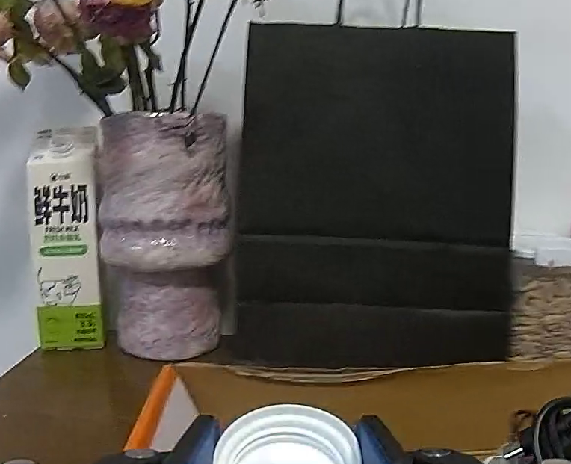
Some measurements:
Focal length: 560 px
Who's farther from the camera here, the point at <75, 65> or the point at <525, 234>? Return JSON. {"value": "point at <525, 234>"}
Q: distance between the point at <343, 392> and the point at <525, 234> (mm)? Return JSON. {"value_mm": 342}
Tell me the distance from the camera to the point at <152, 350>. Measure in mm. Return JSON. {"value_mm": 536}
Depth check: which is nearer the camera, the point at <474, 356> or the point at <232, 102>? Return JSON. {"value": "point at <474, 356>"}
I'd like the distance from the camera to the point at <343, 392>. Measure in mm. Return JSON. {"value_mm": 347}
Give me the depth of the point at <538, 119>. Measure in mm. Return JSON. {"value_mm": 586}
Distance, the point at <538, 119> to the point at <474, 356> (mm)? Return JSON. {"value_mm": 284}
